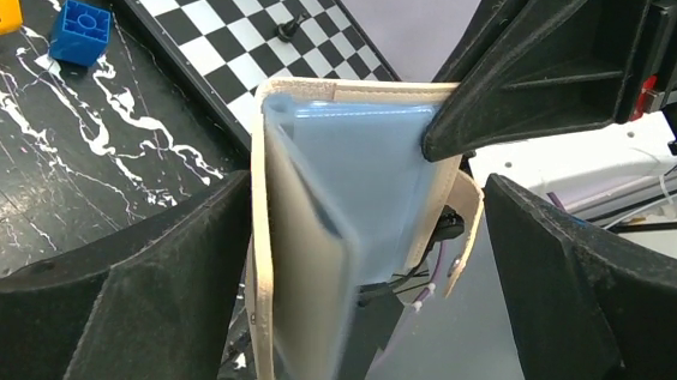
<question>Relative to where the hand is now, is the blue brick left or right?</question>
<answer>left</answer>
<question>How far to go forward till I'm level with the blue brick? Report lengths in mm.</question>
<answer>209</answer>
